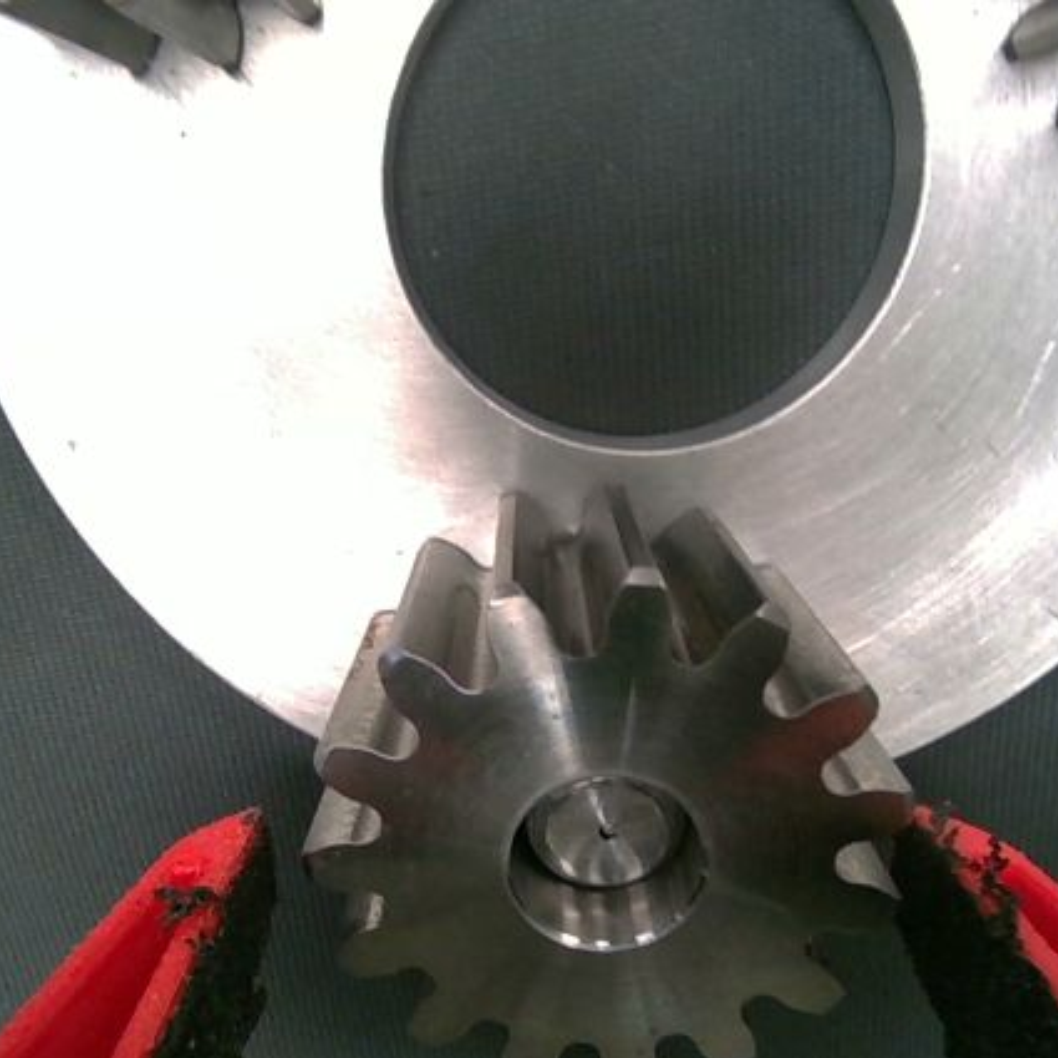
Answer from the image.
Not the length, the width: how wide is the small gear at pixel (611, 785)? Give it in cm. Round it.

Around 5 cm

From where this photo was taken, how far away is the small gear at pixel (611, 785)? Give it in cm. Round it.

Around 8 cm

